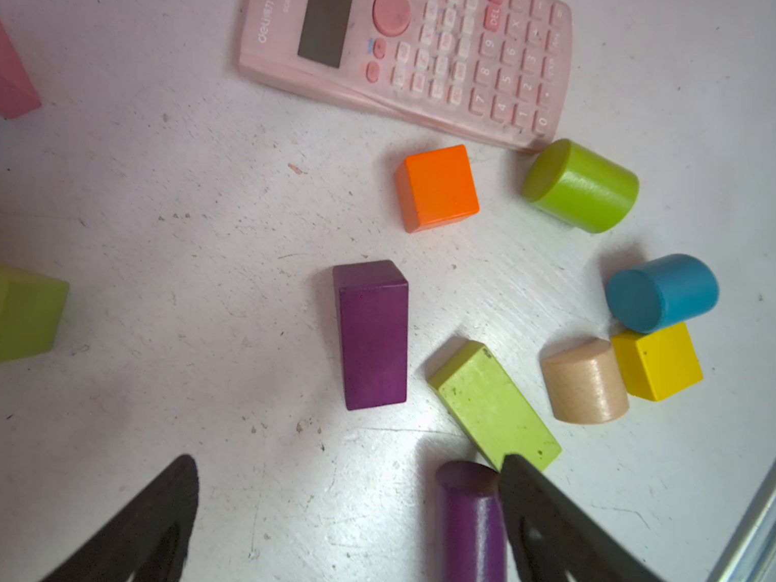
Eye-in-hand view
Calling sorted(objects, key=lambda o: o.y) on pixel coordinates with y pointing down, which is last, the purple cylinder at (472, 529) or the purple bar at (370, 335)? -> the purple cylinder
A point one quarter of the way from the lime bar at (495, 404) toward the purple bar at (370, 335) lies on which side of the lime bar at (495, 404), right or left? -> left
